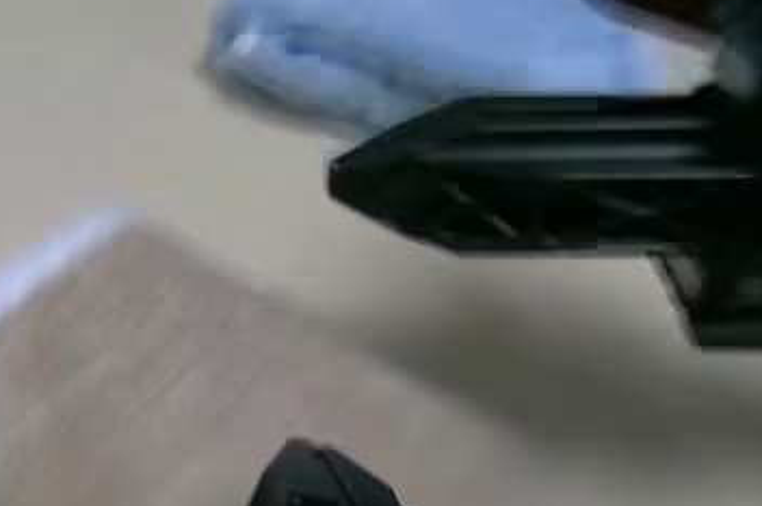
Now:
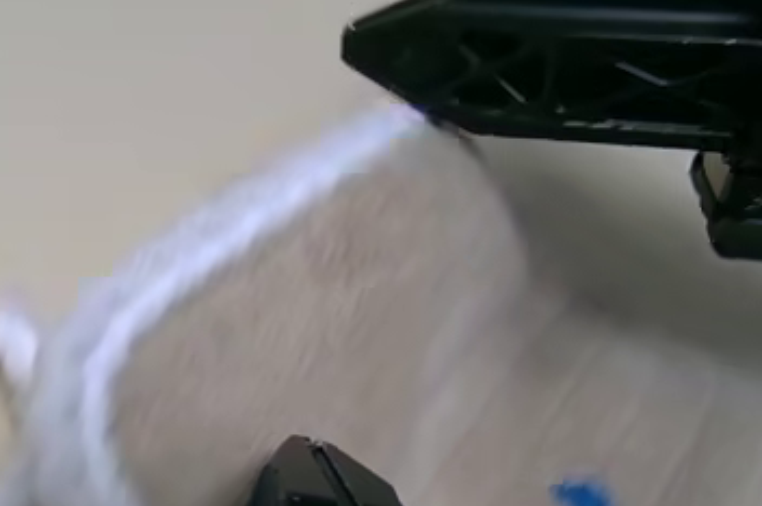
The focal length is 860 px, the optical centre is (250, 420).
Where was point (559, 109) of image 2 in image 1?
moved
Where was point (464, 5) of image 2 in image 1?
moved
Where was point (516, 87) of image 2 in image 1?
moved
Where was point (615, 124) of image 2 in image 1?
moved
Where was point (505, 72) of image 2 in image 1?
moved
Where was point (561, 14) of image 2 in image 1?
moved
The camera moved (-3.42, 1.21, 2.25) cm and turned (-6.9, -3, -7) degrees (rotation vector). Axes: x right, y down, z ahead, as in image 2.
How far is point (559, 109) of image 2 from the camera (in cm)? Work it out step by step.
In image 1: it moved, so can't triangulate
Depth: about 17.2 cm
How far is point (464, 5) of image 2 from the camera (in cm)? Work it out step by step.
In image 1: it moved, so can't triangulate
Depth: about 16.5 cm
